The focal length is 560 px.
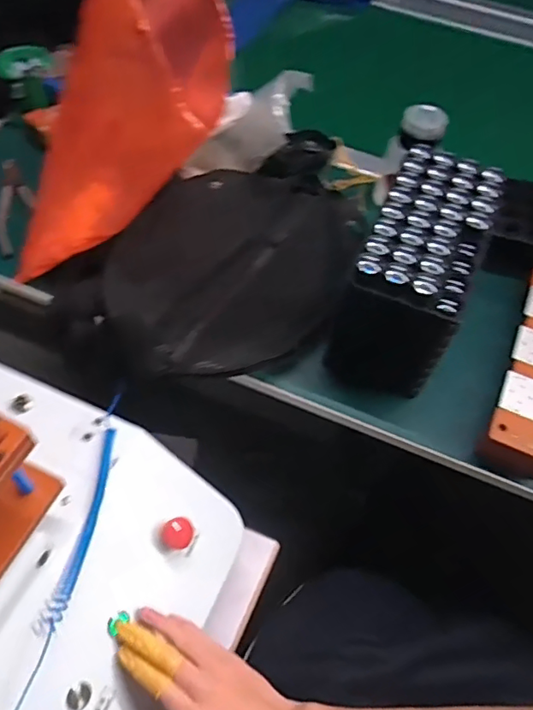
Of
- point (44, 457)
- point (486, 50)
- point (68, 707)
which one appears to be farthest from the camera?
point (486, 50)

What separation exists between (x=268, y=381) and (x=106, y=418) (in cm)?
15.7

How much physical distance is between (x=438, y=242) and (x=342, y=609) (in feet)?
1.445

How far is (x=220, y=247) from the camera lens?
1.987ft

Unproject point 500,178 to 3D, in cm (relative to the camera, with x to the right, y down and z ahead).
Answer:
(21.2, -16.0, 51.5)

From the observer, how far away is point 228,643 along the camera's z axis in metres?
0.626

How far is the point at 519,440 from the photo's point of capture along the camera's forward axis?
487mm

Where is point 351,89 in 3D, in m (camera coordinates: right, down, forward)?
(0.159, -0.500, 1.071)

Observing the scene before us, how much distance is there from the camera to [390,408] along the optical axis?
0.552 m

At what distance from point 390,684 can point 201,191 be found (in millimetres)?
560

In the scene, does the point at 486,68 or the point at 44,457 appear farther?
the point at 486,68

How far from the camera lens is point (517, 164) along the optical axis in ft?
2.410

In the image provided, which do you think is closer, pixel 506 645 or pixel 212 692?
pixel 212 692

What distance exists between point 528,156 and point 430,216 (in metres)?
0.308

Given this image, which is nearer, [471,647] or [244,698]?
[244,698]

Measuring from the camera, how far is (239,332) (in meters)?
0.569

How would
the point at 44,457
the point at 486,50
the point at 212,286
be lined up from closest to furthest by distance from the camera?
1. the point at 44,457
2. the point at 212,286
3. the point at 486,50

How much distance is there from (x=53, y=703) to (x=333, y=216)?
1.749ft

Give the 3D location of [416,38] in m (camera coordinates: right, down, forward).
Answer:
(0.237, -0.501, 0.907)

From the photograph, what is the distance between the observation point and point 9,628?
1.384 feet

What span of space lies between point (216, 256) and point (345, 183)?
0.208 m

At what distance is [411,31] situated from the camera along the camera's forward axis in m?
0.908

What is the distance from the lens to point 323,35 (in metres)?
1.073
